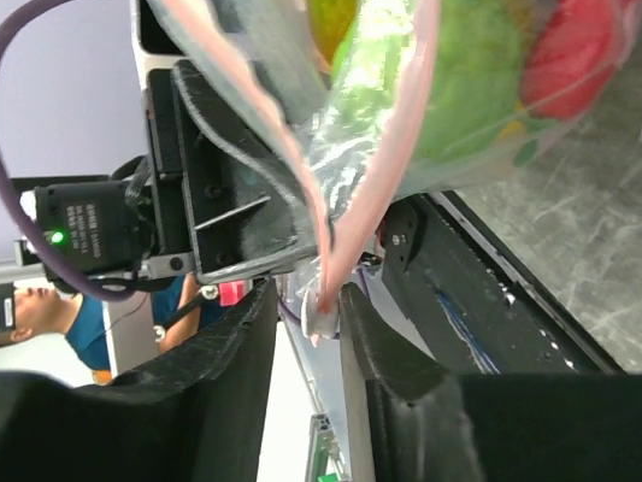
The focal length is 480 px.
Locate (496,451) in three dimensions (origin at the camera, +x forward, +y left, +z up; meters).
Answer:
(0.031, -0.011, -0.014)

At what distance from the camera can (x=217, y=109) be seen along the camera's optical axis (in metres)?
0.197

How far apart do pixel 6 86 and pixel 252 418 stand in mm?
686

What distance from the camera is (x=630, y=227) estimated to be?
0.234 metres

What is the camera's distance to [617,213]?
0.240 m

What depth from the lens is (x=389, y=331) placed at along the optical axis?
10.1 cm

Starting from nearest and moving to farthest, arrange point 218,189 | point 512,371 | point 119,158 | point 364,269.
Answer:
point 218,189 → point 512,371 → point 364,269 → point 119,158

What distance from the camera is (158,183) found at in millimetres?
214

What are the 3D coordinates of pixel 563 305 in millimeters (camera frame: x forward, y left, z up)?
(282, -145, -39)

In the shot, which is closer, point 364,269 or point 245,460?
point 245,460

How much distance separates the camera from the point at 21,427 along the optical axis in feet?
0.108

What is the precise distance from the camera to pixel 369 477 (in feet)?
0.212

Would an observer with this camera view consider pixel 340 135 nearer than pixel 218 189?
Yes

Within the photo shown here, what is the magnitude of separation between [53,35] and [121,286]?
1.601 feet

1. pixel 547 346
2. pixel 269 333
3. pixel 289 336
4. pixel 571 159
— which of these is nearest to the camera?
pixel 269 333

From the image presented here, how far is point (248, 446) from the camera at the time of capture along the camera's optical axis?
0.102 m

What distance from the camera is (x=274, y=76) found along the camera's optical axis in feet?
0.488

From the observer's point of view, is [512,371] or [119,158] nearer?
[512,371]

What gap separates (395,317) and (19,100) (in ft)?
1.855

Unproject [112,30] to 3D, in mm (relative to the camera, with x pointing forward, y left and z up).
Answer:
(599, 268, 270)

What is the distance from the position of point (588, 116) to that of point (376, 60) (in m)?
0.176

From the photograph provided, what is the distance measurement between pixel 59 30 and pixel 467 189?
542mm

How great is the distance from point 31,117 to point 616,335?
28.18 inches
